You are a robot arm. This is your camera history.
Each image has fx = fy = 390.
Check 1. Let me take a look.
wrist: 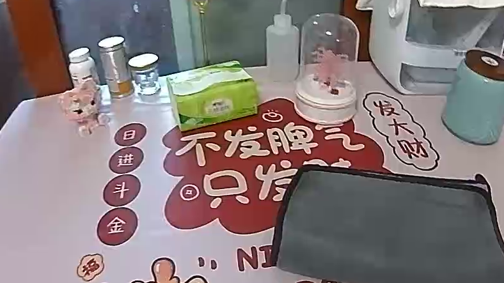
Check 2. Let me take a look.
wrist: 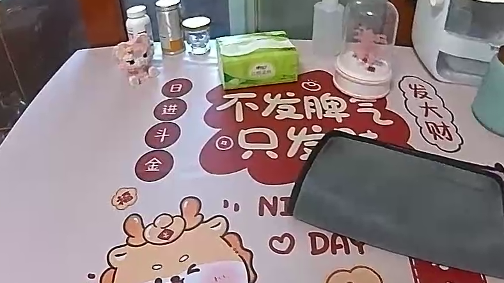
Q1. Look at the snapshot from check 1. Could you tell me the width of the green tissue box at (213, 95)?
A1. Best guess: 138mm.

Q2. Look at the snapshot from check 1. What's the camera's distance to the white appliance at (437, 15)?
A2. It's about 597mm away.

